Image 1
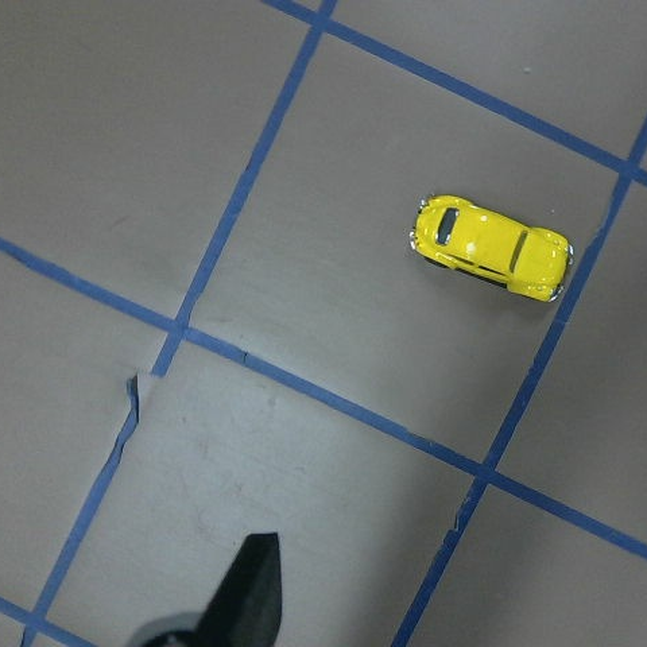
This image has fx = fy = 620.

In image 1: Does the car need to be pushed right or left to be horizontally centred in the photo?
Left

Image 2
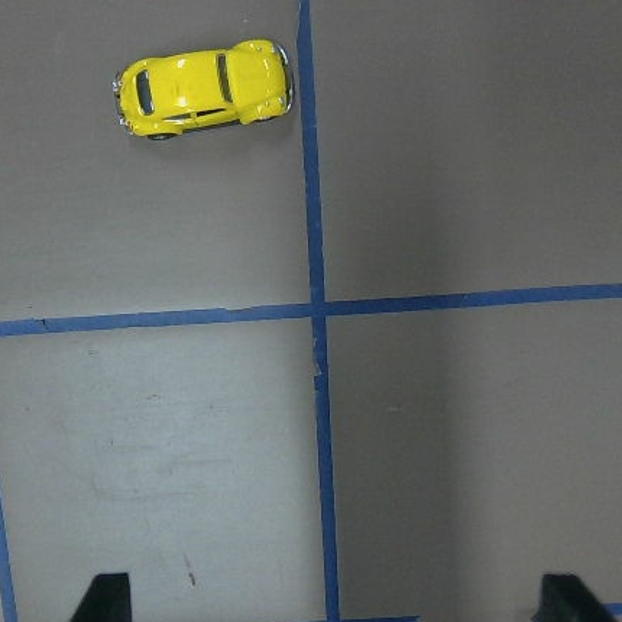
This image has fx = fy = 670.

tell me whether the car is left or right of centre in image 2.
Left

